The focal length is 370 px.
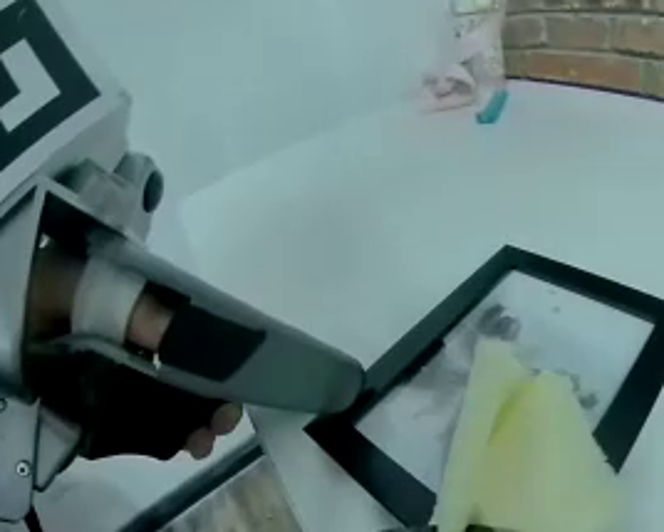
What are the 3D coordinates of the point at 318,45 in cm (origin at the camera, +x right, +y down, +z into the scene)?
(-3.9, -36.9, 62.5)

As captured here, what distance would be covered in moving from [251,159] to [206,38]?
209 millimetres

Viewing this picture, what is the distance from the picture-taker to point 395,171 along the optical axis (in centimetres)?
38.3

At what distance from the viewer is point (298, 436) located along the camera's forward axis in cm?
16.4

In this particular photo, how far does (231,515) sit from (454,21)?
1.265 metres

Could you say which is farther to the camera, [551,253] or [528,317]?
[551,253]

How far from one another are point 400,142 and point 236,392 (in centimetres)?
40.7

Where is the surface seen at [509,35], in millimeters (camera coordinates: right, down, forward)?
(286, -435, 597)

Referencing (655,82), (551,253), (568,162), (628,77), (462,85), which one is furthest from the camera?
(462,85)

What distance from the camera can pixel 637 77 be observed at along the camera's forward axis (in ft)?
1.334

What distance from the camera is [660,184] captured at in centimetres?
22.4

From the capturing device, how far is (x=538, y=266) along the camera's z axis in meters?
0.183

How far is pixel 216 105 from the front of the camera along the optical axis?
0.617 metres

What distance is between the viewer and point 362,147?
1.604 feet

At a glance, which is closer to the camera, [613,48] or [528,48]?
[613,48]

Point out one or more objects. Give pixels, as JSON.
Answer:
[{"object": "yellow cloth", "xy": [511, 439]}]

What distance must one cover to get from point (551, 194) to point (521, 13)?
505 mm

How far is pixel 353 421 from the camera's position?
15.2 cm
